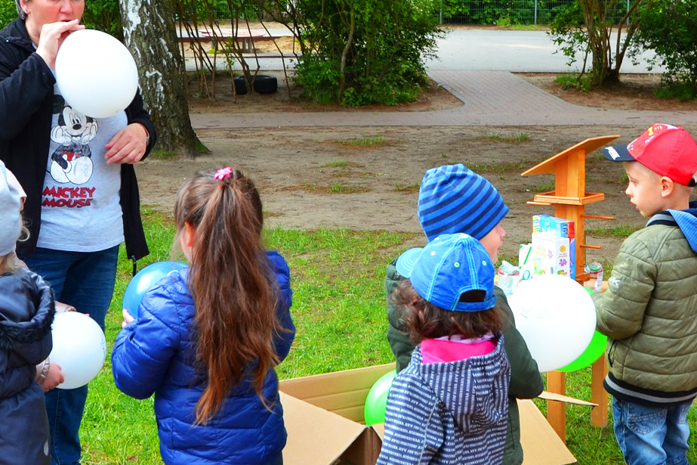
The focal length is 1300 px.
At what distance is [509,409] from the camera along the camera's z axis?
3379 mm

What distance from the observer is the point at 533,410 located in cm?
442

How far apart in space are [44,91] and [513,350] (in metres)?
1.70

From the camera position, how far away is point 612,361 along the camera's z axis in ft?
13.3

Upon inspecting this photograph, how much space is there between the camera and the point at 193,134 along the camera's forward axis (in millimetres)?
13698

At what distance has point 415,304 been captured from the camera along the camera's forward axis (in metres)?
3.06

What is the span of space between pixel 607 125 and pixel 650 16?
4.27 metres

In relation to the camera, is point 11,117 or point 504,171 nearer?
point 11,117

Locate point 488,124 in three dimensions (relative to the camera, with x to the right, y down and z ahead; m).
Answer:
(1.84, -1.41, 16.96)

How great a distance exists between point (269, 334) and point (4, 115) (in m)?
1.22

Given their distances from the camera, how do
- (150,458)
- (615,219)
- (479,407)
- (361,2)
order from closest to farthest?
(479,407), (150,458), (615,219), (361,2)

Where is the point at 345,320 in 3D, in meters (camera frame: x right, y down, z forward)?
(-0.01, 0.48, 7.17)

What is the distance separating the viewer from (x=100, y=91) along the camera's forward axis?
4035mm

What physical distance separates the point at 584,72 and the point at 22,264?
1967 cm

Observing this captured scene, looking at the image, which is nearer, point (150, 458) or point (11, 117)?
point (11, 117)

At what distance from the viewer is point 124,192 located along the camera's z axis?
447 cm

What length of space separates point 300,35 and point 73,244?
15760 mm

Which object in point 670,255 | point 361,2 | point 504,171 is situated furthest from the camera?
point 361,2

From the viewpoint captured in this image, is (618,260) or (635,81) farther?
(635,81)

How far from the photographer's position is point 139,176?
1236 centimetres

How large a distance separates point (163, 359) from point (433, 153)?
35.7ft

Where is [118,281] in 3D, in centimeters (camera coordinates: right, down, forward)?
(-137, 29, 786)

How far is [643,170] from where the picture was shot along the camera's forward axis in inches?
155
